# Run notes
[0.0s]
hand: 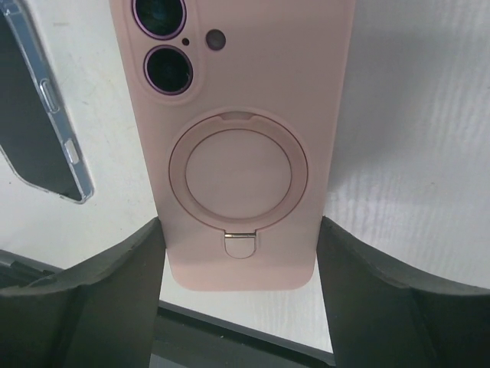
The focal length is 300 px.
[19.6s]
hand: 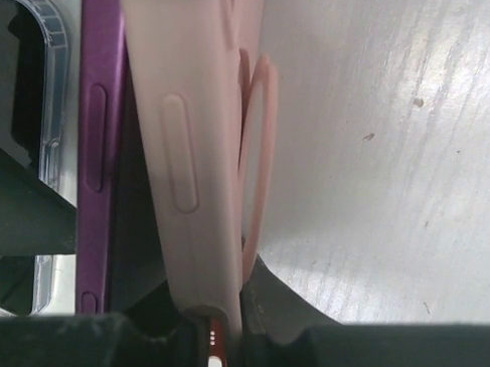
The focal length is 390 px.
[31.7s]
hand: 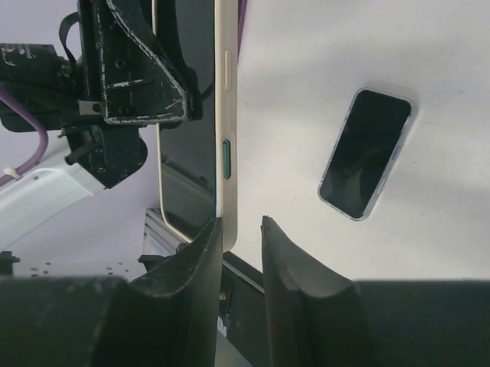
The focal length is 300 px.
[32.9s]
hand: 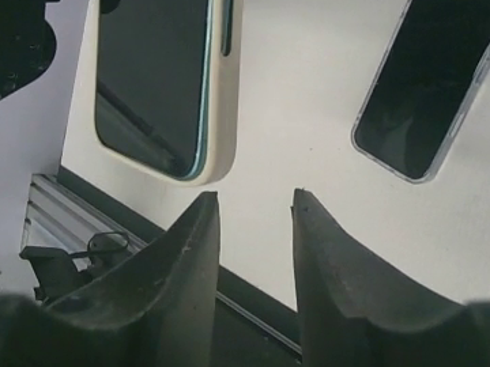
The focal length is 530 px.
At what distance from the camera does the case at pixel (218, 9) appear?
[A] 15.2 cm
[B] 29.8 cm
[A]
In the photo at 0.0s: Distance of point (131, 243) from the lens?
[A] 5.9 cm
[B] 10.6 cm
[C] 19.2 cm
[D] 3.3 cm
[B]
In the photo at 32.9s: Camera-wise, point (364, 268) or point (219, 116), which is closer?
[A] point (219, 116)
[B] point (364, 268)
[B]
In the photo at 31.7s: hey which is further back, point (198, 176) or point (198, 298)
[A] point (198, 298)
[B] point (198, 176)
[B]
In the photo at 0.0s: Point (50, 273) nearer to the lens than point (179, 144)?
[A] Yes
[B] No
[B]
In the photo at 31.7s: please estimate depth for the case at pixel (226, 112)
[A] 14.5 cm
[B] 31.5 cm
[A]
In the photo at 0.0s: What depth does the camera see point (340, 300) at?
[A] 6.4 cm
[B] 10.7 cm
[B]
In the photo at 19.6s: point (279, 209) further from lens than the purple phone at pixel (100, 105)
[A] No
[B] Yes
[B]
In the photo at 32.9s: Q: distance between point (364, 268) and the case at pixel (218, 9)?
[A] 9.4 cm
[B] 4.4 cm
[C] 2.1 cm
[A]
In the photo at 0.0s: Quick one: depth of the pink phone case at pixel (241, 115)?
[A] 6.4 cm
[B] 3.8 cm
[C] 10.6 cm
[C]
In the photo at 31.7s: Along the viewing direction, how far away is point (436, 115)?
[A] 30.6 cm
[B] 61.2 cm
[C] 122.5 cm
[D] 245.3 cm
[A]
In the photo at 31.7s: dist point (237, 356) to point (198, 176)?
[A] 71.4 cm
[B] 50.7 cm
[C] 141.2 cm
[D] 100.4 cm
[B]
